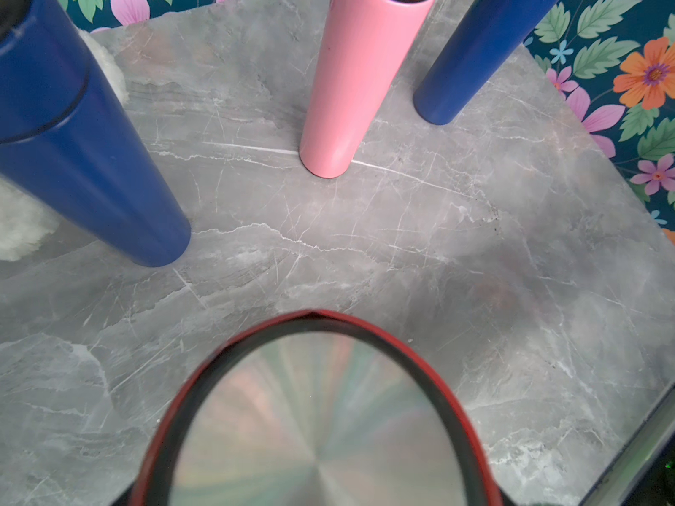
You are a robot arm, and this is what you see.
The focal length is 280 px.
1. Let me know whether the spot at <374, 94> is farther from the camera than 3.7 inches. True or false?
true
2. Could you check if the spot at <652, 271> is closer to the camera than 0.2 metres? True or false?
false
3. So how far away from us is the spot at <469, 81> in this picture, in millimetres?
340 millimetres
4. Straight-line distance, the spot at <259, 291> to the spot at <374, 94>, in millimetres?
201 millimetres
